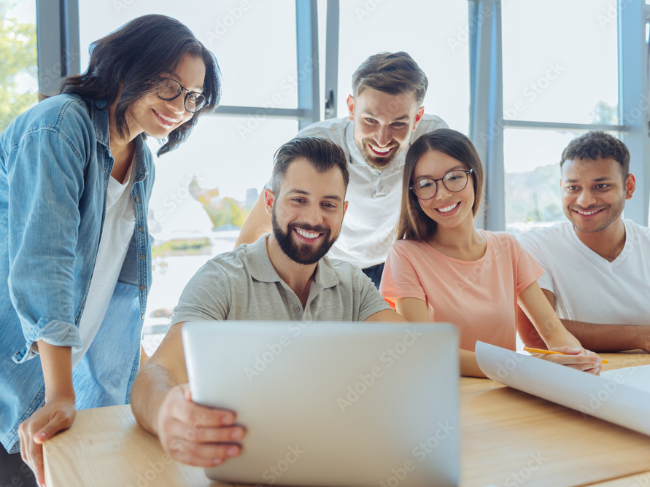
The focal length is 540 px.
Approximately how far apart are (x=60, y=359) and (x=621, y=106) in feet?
15.0

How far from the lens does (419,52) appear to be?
364 cm

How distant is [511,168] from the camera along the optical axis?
13.1 feet

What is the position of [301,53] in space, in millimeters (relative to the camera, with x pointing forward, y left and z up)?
(3159, 137, 1116)

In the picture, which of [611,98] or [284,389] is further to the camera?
[611,98]

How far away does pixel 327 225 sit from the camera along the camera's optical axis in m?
1.42

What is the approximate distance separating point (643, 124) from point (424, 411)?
14.5ft

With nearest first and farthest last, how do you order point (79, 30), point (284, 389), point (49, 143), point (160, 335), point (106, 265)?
point (284, 389) < point (49, 143) < point (106, 265) < point (79, 30) < point (160, 335)

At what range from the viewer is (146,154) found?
1545mm

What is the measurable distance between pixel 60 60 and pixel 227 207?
1.12m

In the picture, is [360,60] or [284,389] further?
[360,60]

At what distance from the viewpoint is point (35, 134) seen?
115cm

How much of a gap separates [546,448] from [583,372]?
0.67 feet

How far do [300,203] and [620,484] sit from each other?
946 mm

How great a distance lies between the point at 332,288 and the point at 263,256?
0.66 ft

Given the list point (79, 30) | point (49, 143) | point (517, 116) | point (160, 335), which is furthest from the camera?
point (517, 116)

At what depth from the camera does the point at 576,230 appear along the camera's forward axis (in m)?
2.02

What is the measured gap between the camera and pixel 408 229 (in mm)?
1795

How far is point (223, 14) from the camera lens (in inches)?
117

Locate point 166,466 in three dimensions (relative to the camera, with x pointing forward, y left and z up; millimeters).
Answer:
(818, 241, -340)

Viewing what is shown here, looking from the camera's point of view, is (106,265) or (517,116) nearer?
(106,265)

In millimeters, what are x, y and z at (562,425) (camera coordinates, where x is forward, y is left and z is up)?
(968, -427, -327)

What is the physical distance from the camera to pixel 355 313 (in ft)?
4.69
